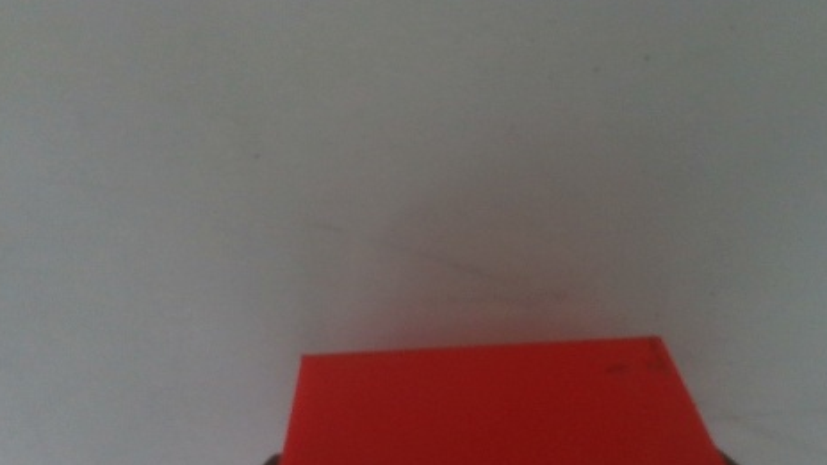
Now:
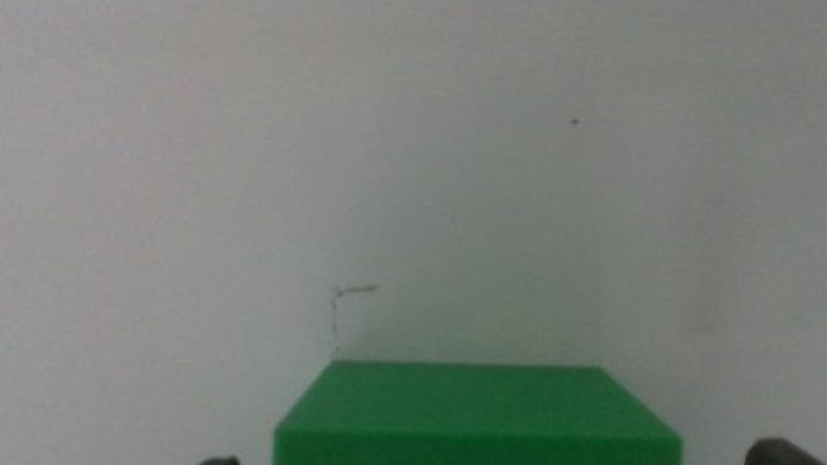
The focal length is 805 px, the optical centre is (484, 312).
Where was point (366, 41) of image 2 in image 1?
out of view
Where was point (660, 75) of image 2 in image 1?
out of view
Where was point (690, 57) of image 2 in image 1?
out of view
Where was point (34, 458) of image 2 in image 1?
out of view
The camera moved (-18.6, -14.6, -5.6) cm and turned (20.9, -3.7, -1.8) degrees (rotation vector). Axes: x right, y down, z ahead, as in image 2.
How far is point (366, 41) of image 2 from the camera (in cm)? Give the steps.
In image 1: out of view, so can't triangulate
Estimated depth ≈ 15.1 cm
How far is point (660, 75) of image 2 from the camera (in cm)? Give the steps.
In image 1: out of view, so can't triangulate
Estimated depth ≈ 15.3 cm
